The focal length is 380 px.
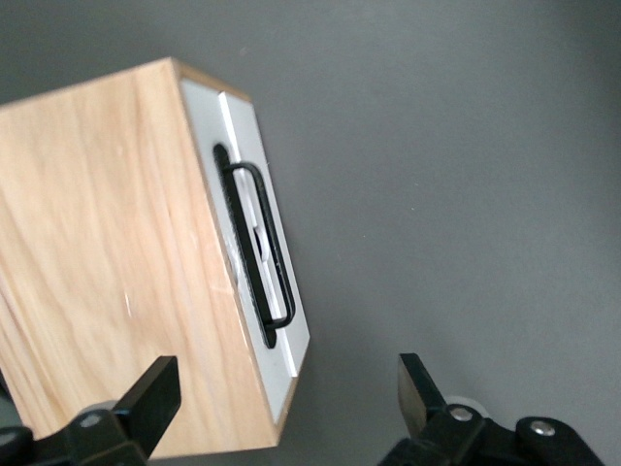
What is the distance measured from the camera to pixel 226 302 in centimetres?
32.0

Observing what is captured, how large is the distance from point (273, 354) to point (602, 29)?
1.686ft

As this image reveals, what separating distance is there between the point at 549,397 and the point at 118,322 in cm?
55.8

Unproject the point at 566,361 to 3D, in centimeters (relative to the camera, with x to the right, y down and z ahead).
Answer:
(34.4, 17.0, 50.7)

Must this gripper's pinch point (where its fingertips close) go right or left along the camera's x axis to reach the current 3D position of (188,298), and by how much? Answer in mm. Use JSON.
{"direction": "left", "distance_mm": 97}

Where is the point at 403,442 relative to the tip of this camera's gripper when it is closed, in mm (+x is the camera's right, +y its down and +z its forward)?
(31, -14, -76)

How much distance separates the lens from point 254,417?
34.2 cm

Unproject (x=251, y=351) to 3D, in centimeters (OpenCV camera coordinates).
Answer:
(-5.5, 10.2, 33.3)

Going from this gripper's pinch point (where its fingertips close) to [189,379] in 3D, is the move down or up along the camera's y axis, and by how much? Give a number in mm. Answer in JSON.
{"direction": "down", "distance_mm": 67}

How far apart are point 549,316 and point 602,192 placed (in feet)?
0.556

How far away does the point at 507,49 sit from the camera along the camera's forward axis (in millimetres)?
441

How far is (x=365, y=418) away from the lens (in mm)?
568

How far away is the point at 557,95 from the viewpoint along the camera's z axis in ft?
1.457

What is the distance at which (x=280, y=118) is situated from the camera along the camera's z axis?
491 millimetres

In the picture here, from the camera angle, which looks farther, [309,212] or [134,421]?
[309,212]

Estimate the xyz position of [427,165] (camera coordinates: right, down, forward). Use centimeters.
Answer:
(14.5, -9.1, 47.9)

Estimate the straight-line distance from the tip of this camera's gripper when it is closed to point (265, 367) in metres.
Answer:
0.206

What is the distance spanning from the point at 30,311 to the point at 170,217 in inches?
6.83

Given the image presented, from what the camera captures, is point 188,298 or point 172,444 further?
point 172,444

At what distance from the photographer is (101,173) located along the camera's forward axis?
310 millimetres

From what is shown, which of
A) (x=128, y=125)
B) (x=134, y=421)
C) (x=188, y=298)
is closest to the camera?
(x=134, y=421)

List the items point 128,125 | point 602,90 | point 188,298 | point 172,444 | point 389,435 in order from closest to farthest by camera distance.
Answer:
point 128,125
point 188,298
point 172,444
point 602,90
point 389,435

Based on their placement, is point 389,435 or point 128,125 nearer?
point 128,125

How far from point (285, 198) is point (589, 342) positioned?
0.450 metres

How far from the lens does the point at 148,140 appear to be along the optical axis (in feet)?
0.978

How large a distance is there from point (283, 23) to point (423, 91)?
0.635ft

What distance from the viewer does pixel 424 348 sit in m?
0.531
